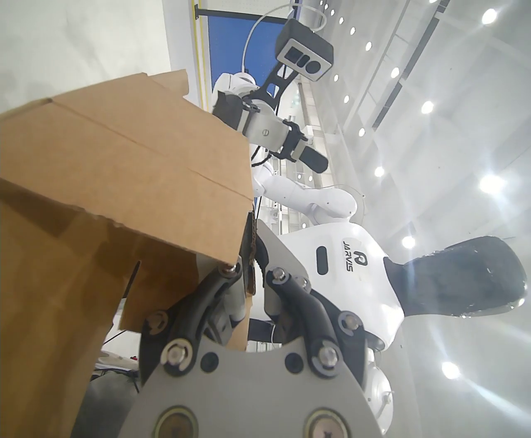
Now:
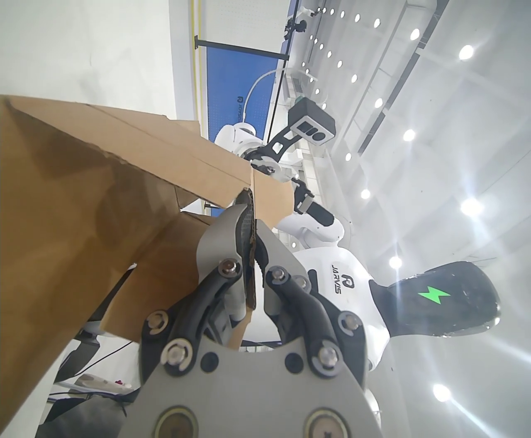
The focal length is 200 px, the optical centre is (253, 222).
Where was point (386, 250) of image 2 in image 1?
[400, 229]
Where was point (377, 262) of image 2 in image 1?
[389, 242]
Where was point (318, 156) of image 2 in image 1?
[329, 132]
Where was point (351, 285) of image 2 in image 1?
[364, 262]
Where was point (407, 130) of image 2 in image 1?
[425, 102]
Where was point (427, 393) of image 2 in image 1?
[437, 371]
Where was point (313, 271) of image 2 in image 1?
[323, 248]
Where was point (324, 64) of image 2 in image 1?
[336, 31]
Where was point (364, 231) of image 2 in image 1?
[377, 210]
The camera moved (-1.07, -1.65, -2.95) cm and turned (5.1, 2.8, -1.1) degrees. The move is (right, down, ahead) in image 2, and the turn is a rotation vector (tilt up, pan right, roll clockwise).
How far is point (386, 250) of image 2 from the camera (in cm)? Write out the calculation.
Same point in image 1: (400, 229)
Lens distortion: small
With the camera's turn undone = (400, 229) rotated by (-5.1, -2.8, 1.1) degrees = (386, 249)
Shift in y = 249 - 250 = -1 px, too small to triangulate
Estimated depth: about 438.9 cm
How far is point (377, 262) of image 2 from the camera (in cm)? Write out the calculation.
Same point in image 1: (389, 242)
Lens distortion: small
With the camera's turn undone = (389, 242) rotated by (-5.1, -2.8, 1.1) degrees = (376, 262)
Shift in x = 376 - 377 = -1 px, too small to triangulate
Estimated depth: about 450.9 cm
